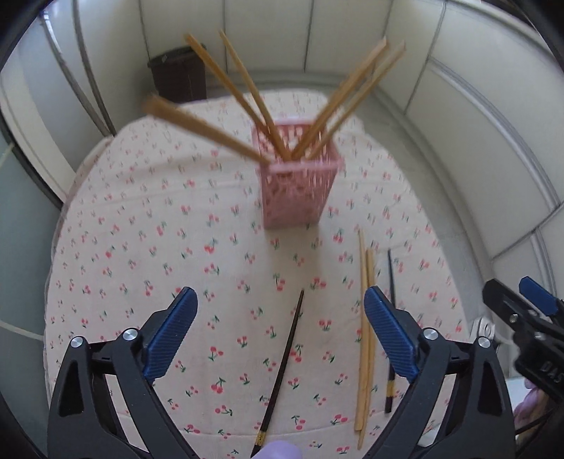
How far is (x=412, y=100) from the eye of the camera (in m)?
0.715

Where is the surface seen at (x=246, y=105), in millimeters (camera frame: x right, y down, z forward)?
(-33, -118, 180)

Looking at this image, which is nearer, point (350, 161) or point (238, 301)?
point (238, 301)

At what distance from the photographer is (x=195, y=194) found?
278 millimetres

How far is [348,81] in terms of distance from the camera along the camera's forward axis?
0.170 m

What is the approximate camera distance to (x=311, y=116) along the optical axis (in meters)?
0.374

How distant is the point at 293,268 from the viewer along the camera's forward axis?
0.777ft

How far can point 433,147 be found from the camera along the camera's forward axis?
67.8 cm

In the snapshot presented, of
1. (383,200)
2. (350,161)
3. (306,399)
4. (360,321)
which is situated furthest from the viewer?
(350,161)

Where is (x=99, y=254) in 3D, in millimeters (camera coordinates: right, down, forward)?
(-255, 34, 222)

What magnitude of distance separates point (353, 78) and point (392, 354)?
22.1cm

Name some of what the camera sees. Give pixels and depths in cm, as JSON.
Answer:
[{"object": "pink perforated holder", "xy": [296, 184], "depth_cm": 19.1}, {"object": "dark chopstick", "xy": [280, 374], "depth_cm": 18.0}]

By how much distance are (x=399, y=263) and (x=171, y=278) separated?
276 mm

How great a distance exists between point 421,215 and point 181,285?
0.344m

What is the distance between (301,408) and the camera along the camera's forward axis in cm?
16.2

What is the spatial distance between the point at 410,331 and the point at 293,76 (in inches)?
49.68

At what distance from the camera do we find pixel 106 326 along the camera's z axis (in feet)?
0.587
